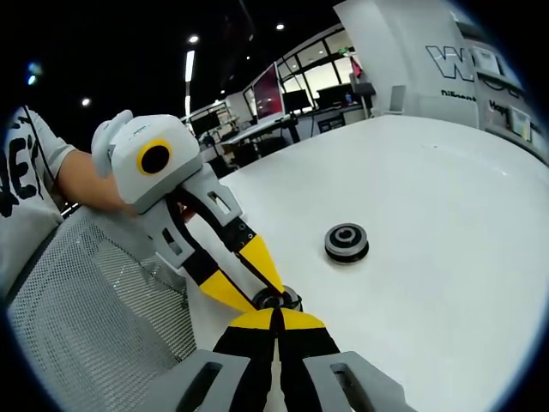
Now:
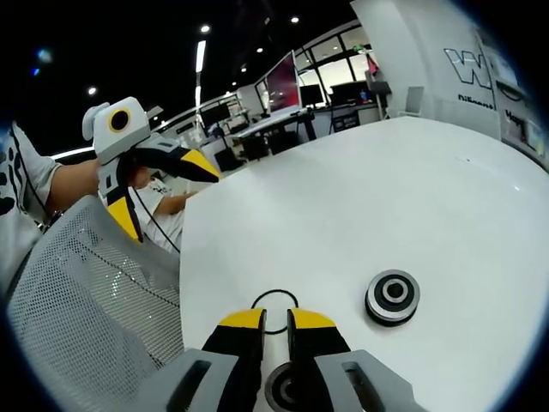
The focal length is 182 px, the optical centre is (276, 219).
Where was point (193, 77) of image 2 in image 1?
[183, 87]
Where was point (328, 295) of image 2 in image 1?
[301, 249]
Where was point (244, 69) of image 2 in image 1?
[231, 77]
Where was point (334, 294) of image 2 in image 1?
[306, 248]
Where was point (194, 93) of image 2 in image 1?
[183, 102]
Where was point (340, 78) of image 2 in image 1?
[325, 82]
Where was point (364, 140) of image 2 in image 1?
[342, 139]
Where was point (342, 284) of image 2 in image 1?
[312, 241]
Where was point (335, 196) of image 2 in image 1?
[310, 184]
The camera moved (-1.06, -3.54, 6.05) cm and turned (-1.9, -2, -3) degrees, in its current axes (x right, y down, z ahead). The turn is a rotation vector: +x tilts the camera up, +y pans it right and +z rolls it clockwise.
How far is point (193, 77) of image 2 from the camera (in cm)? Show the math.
Match in image 1: (183, 87)
Lens distortion: too large to triangulate
Estimated depth ≈ 283.2 cm
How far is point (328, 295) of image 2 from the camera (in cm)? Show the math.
Match in image 1: (301, 249)
Lens distortion: too large to triangulate
Estimated depth ≈ 13.9 cm
